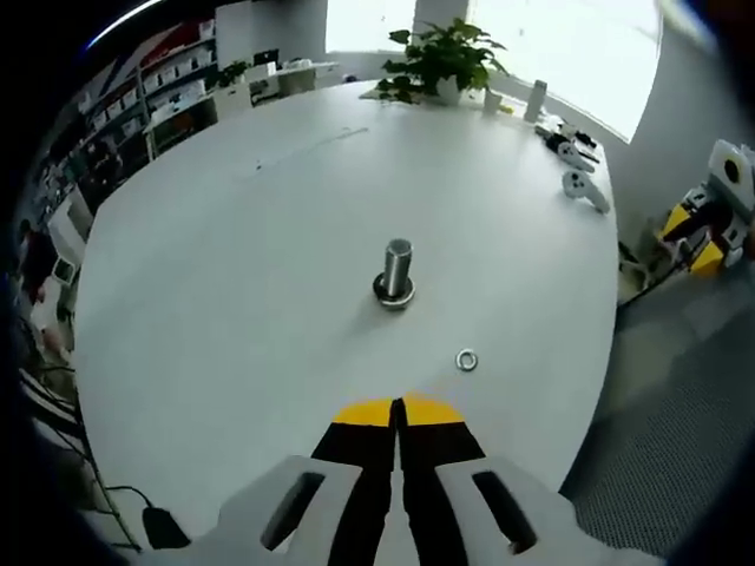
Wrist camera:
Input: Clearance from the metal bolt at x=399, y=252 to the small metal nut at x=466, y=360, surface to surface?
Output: 69 mm
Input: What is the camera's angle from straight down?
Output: 36°
